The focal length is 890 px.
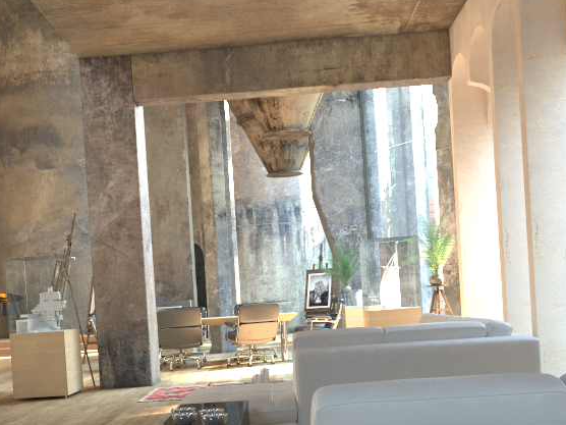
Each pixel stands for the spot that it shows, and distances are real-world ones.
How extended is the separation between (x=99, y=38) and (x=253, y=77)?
182 centimetres

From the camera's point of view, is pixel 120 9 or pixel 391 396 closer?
pixel 391 396

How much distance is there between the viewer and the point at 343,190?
16927 millimetres

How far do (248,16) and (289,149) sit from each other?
32.9 feet

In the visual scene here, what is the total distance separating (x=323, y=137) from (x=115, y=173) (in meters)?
7.17

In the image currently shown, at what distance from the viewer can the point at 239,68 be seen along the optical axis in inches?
416

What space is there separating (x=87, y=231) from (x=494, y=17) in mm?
17237

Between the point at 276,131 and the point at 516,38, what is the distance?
745 centimetres

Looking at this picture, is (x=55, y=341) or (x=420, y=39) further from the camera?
(x=420, y=39)

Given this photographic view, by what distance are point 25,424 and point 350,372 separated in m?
3.53

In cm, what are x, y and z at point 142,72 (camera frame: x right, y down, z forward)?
(-164, -160, 1055)

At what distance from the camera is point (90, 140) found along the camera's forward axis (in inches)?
413

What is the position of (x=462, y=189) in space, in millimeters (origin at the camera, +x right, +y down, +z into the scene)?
(2051, -251, 10486)

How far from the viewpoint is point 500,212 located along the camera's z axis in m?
8.54

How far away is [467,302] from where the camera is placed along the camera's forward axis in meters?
10.4

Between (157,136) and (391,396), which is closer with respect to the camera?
(391,396)

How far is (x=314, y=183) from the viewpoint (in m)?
17.0

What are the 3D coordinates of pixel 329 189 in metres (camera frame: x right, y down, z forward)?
(0.85, -0.42, 16.93)

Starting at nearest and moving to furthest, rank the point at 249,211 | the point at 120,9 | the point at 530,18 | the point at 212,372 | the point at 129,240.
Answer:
the point at 530,18, the point at 120,9, the point at 129,240, the point at 212,372, the point at 249,211

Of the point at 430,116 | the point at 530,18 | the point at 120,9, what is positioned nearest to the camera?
the point at 530,18

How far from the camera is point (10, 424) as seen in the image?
7.30 meters

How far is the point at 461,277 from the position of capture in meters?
10.4

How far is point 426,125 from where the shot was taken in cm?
3931
